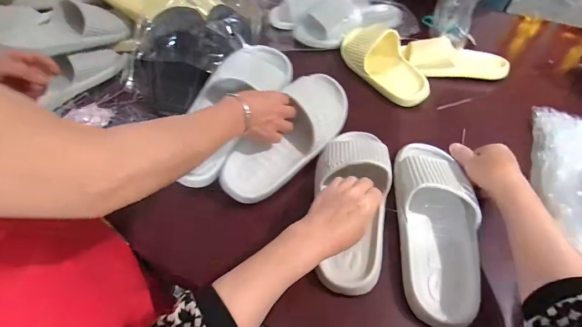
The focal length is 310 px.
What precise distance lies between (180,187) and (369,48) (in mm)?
466

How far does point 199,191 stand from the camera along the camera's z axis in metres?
0.468

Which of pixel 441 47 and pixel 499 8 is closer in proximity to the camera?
pixel 441 47

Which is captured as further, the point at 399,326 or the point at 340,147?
the point at 340,147

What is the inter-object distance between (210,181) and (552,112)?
2.038 feet

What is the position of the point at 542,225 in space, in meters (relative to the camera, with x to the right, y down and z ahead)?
(0.276, 0.068, 0.339)

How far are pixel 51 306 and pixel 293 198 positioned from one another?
31.7cm

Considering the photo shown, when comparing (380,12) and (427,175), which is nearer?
(427,175)

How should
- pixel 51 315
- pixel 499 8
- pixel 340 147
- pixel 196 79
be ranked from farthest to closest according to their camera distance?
pixel 499 8 → pixel 196 79 → pixel 340 147 → pixel 51 315

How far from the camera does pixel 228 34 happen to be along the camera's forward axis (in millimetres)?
624

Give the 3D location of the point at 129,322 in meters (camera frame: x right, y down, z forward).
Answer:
(-0.227, 0.223, 0.433)

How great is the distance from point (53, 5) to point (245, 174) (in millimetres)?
601

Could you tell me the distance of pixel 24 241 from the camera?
0.932 ft

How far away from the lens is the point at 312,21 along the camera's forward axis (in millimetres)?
759

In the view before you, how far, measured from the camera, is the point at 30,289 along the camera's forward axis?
1.006ft

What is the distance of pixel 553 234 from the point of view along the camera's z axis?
330 mm

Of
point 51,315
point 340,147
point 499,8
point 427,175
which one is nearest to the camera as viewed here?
point 51,315

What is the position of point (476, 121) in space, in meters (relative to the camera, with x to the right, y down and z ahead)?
(0.436, -0.100, 0.727)

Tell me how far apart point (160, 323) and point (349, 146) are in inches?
14.09

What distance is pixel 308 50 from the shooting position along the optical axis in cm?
74.2

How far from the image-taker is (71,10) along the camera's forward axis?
66.9 cm

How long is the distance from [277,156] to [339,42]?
392 millimetres

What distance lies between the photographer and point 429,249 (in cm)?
41.3
